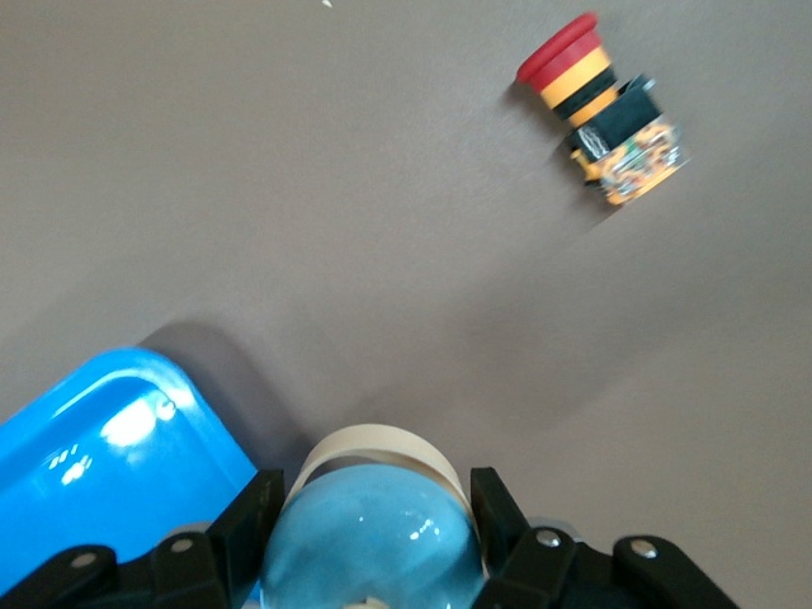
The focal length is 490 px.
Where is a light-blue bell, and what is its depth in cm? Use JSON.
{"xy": [373, 539], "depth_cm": 11.4}
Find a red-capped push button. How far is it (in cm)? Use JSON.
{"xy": [596, 108], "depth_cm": 20.7}
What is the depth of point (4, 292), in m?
0.261
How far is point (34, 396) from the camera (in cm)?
26.7
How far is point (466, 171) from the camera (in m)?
0.240
